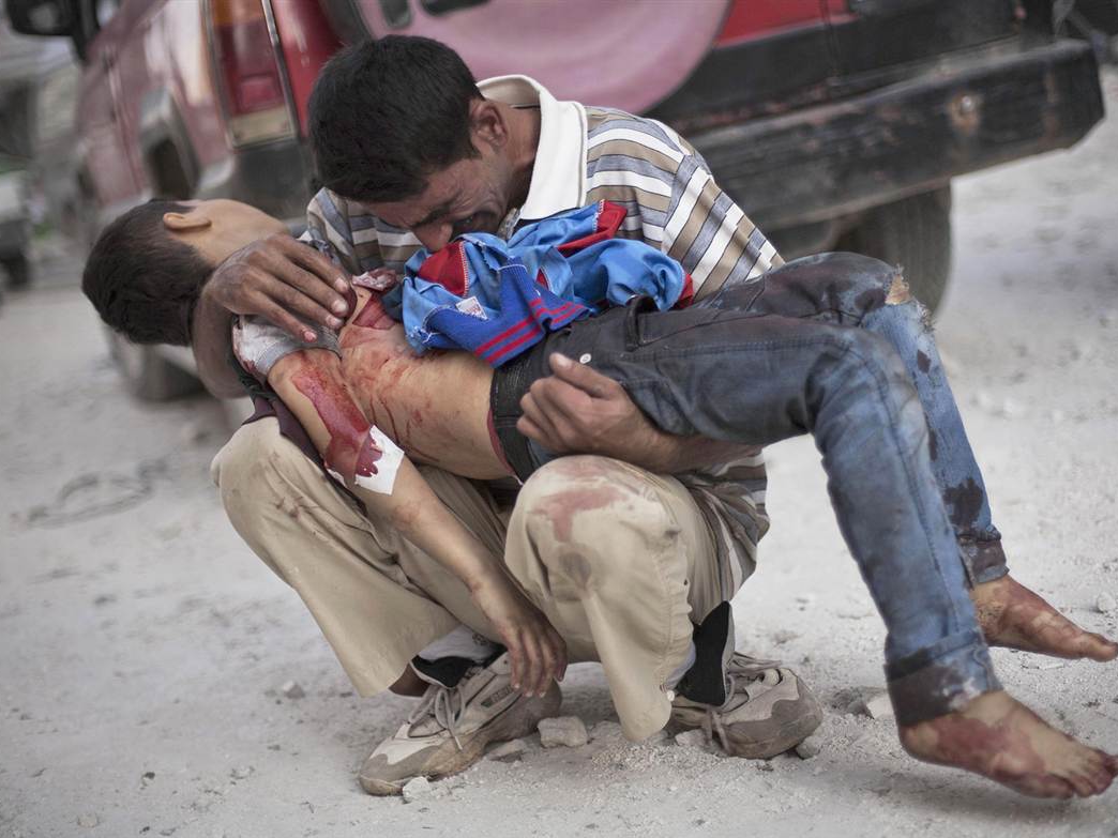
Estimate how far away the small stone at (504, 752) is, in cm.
231.1
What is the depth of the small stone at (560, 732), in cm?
229.1
